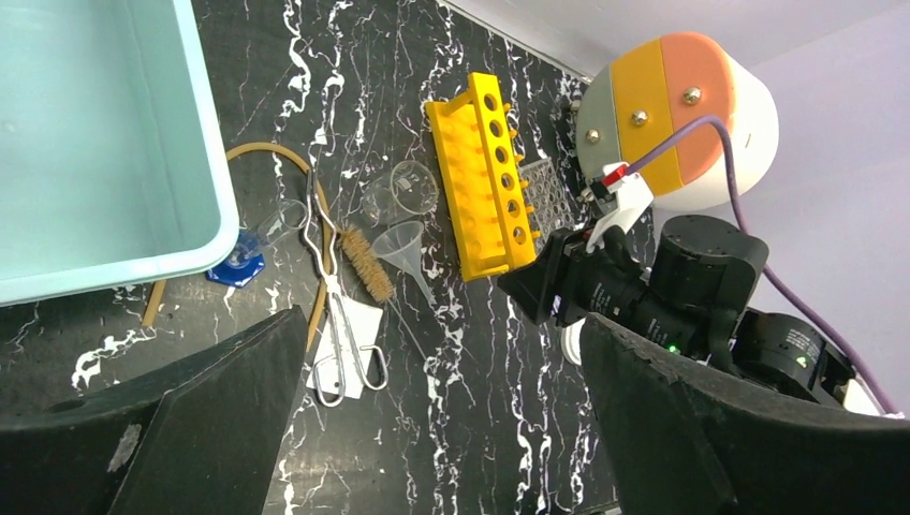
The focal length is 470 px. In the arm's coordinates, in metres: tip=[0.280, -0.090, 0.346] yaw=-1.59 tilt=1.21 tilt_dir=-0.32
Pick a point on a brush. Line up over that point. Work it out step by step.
Brush: pixel (355, 246)
Where the gripper would land: (210, 347)
Gap right in the image ≈ 0.123 m
Gap up in the image ≈ 0.107 m
Image right, in the arm's axes = (cos(yaw), sin(yaw)) = (cos(-1.59), sin(-1.59)) = (-0.019, -1.000)
Image up, in the arm's axes = (-sin(yaw), cos(yaw)) = (1.000, -0.019)
Move = gap right * image right + gap up * image up = 0.123 * (-0.019, -1.000) + 0.107 * (1.000, -0.019) = (0.105, -0.125) m
Goal = tip + move = (0.280, -0.090) + (0.105, -0.125) = (0.385, -0.215) m
Length of the move = sqrt(0.105^2 + (-0.125)^2) = 0.163 m
Lined up before the move (within 0.02 m)? 0.163 >= 0.02, so no
